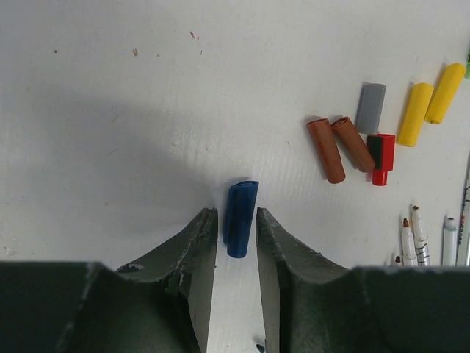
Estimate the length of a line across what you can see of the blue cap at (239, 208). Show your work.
True size ≈ 4.2 cm
Opposite edges: (231, 256), (244, 181)
Apparent size = √((244 − 231)² + (256 − 181)²) = 76 px
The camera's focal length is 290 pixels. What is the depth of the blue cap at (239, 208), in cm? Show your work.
Depth = focal length × true size ÷ apparent size = 290 × 4.2 ÷ 76 = 16.0 cm
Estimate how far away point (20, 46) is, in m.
0.11
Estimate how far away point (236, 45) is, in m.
0.14
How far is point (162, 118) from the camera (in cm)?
13.2
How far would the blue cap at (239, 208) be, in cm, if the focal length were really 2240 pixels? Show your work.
Depth = focal length × true size ÷ apparent size = 2240 × 4.2 ÷ 76 = 123.8 cm
